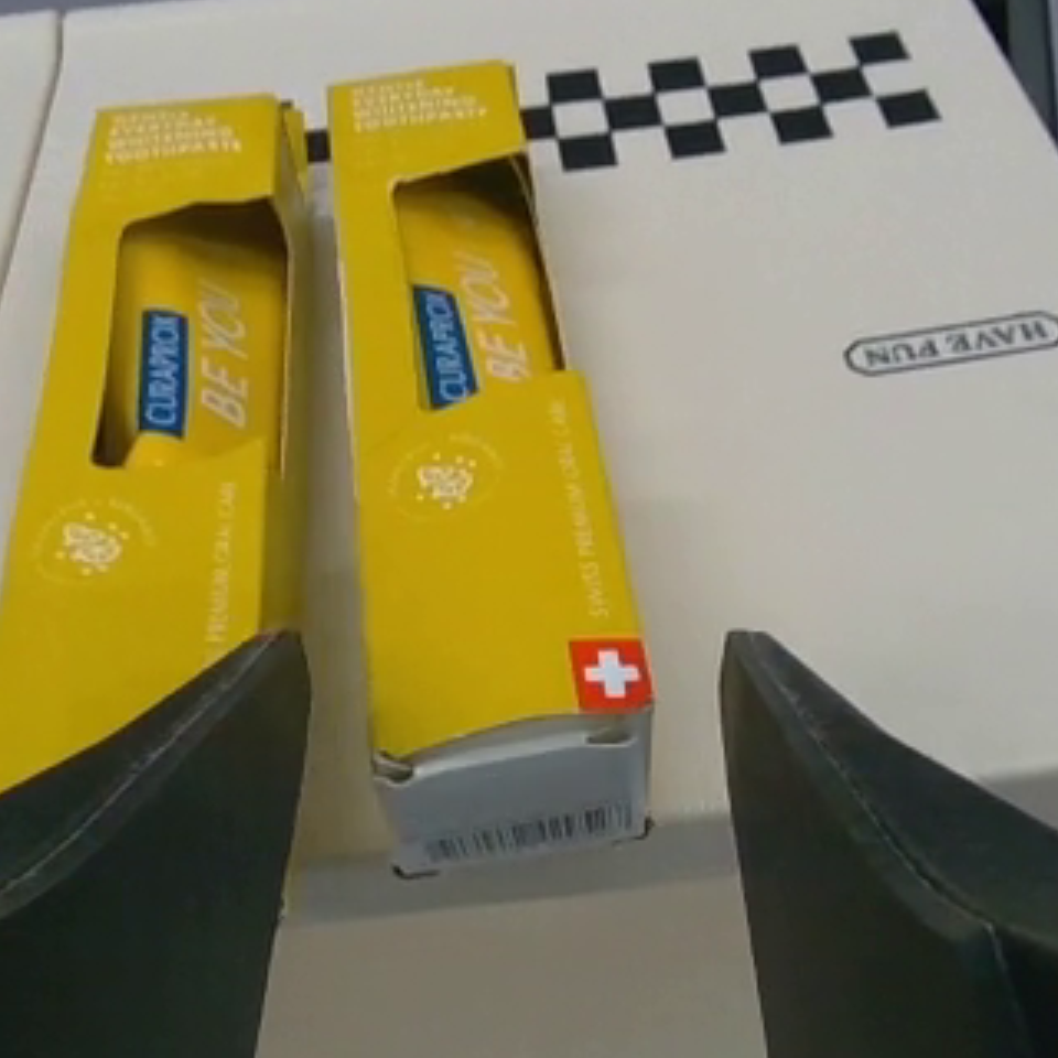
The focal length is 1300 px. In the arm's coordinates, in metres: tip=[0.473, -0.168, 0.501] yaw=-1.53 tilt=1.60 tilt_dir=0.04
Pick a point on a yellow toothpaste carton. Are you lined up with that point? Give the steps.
Yellow toothpaste carton: pixel (514, 695)
Spot straight below the gripper: (503, 702)
Gap right in the image ≈ 0.001 m
Gap up in the image ≈ 0.001 m
Image right, in the arm's axes = (cos(yaw), sin(yaw)) = (cos(-1.53), sin(-1.53)) = (0.041, -0.999)
Image up, in the arm's axes = (-sin(yaw), cos(yaw)) = (0.999, 0.041)
Move = gap right · image right + gap up · image up = 0.001 · (0.041, -0.999) + 0.001 · (0.999, 0.041) = (0.001, -0.001) m
Goal = tip + move = (0.473, -0.168) + (0.001, -0.001) = (0.474, -0.169) m
Distance to move = √(0.001² + (-0.001)²) = 0.001 m
Lined up (within 0.02 m)? 0.001 < 0.02, so yes
